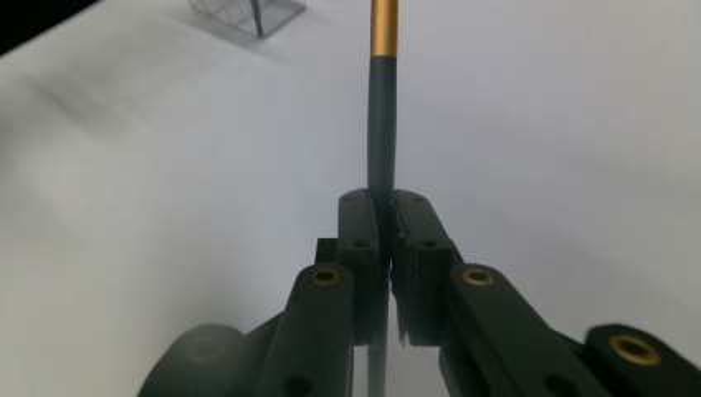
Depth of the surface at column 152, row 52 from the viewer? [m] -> 0.339 m
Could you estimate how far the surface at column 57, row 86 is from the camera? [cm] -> 33.8 cm
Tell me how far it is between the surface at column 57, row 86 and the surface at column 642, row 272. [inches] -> 18.4 in
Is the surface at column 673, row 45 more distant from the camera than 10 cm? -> Yes
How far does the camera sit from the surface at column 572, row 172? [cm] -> 19.0 cm
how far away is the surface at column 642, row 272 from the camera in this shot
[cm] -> 15.7 cm
